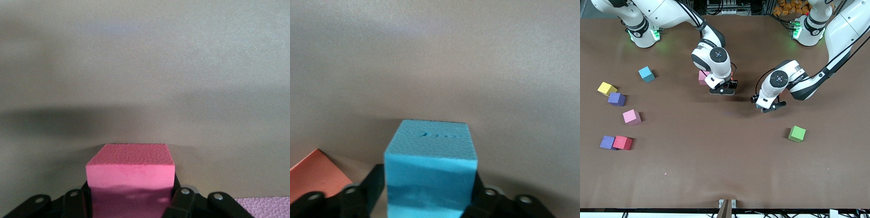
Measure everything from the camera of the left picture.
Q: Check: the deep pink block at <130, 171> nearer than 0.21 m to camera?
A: Yes.
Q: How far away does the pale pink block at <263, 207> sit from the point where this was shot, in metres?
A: 0.171 m.
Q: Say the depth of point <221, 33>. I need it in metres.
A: 0.157 m.
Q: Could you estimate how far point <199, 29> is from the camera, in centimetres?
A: 15.7 cm.
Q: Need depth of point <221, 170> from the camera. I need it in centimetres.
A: 17.8 cm.
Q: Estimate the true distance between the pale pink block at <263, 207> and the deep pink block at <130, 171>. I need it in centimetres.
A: 14.9 cm.
